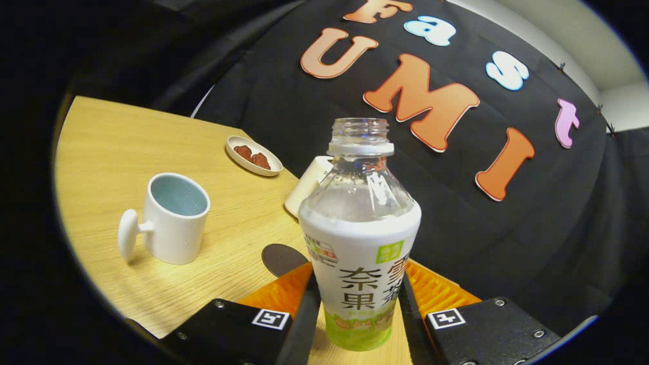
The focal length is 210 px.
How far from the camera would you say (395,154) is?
65.1 centimetres

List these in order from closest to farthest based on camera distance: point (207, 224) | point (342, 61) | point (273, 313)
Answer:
point (273, 313) → point (207, 224) → point (342, 61)

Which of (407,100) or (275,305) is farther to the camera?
(407,100)

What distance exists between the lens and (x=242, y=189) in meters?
0.481

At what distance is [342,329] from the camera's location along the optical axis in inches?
4.51

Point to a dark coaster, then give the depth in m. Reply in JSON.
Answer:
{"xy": [281, 258], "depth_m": 0.325}

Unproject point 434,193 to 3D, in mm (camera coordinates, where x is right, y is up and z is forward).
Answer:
(350, -42, 613)

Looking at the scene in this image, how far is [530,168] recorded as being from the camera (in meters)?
0.482

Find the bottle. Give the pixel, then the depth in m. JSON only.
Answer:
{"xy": [359, 256], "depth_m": 0.082}

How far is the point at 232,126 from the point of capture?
91.0cm

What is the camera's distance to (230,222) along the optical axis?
35.1 centimetres

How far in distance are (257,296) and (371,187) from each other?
0.092m

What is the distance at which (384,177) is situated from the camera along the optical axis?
0.091 meters

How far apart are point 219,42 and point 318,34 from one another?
0.528 m

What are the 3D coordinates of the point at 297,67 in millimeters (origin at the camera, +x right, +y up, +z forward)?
(-140, 568, 793)

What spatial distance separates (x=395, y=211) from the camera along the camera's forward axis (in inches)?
3.23

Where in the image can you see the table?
[110,140]

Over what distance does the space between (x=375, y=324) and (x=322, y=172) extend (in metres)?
0.360

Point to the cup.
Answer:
(171,218)

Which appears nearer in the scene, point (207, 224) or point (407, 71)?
point (207, 224)

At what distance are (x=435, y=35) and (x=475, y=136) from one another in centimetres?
53.8

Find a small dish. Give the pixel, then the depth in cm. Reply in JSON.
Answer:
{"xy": [254, 155], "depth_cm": 64.1}
